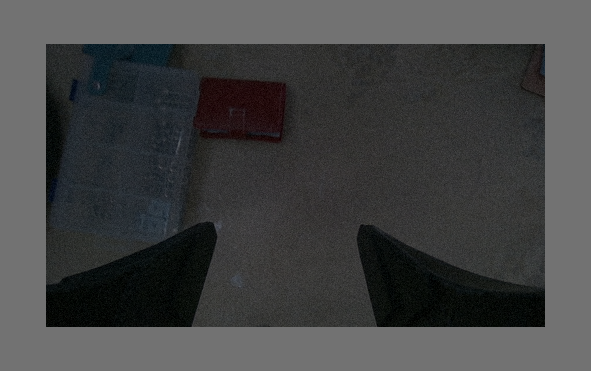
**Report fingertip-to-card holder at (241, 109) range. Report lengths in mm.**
197 mm

